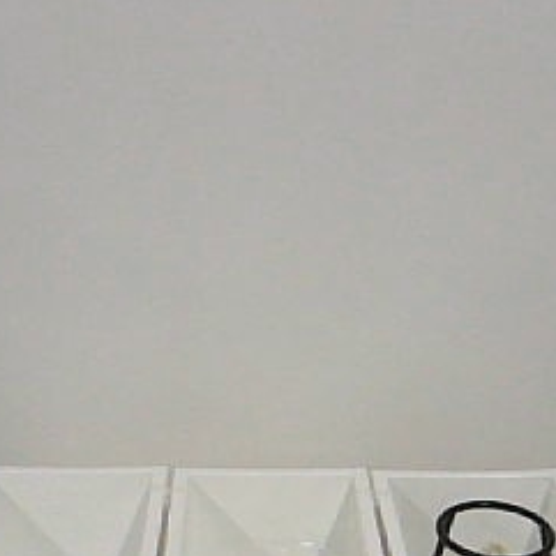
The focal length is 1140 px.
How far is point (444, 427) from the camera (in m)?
0.953
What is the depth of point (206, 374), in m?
0.937
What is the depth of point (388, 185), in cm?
87.2
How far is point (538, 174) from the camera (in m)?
0.870
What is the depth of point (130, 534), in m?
0.920
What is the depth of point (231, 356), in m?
0.930
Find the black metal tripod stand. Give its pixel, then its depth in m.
(444, 529), 0.899 m
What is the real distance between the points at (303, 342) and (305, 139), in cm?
16.2
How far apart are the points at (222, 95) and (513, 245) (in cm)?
25.3
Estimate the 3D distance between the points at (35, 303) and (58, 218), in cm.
7.3
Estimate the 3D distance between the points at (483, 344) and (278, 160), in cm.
22.4
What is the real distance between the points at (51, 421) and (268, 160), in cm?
28.2
